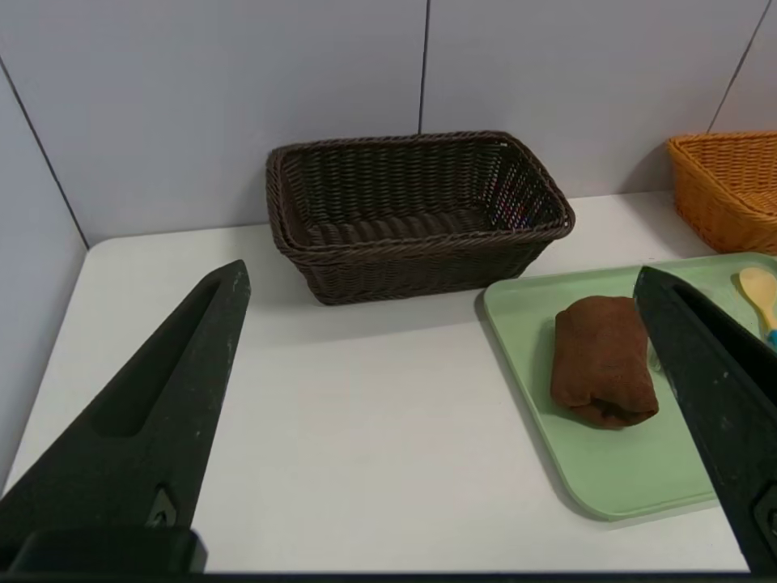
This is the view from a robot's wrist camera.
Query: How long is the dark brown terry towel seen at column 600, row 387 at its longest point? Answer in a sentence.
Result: Tip to tip, the dark brown terry towel seen at column 600, row 387 measures about 119 mm.
